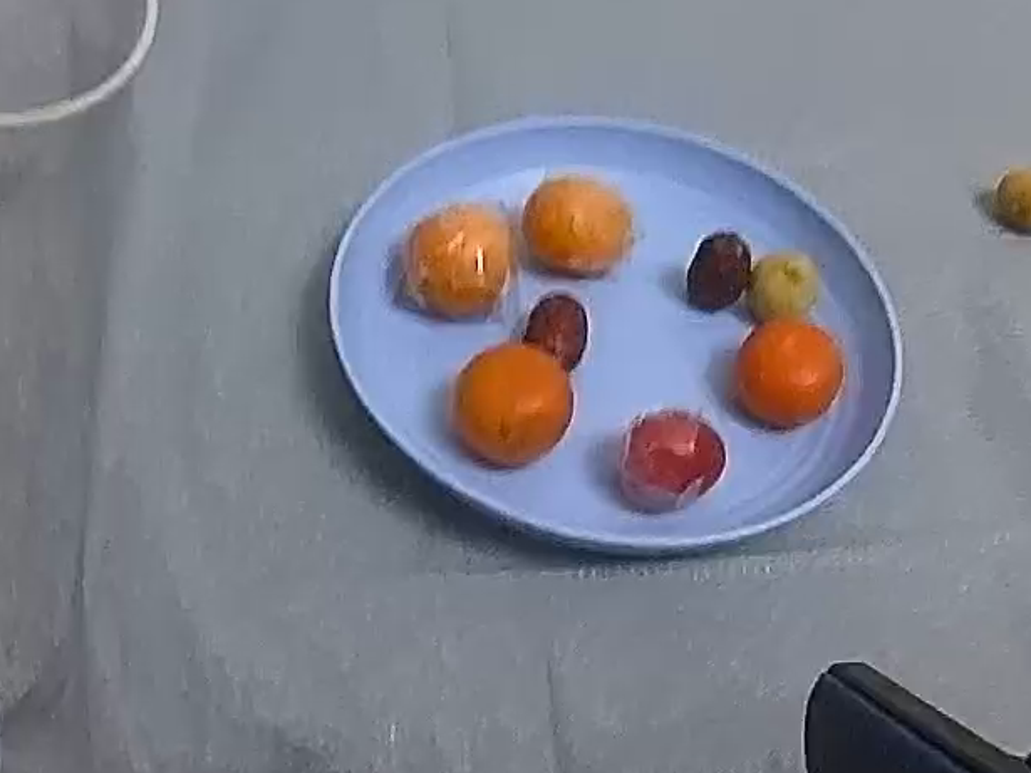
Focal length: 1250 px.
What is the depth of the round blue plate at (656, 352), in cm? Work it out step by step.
Physical span ≈ 20.0 cm
Edge pixels: (332, 336), (897, 336)
Span in pixels = 897 - 332 = 565 px
Distance = focal length * physical span / span in pixels = 1250 * 20.0 / 565 = 44.2 cm
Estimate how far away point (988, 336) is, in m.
0.448
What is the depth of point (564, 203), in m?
0.447
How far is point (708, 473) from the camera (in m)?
0.384
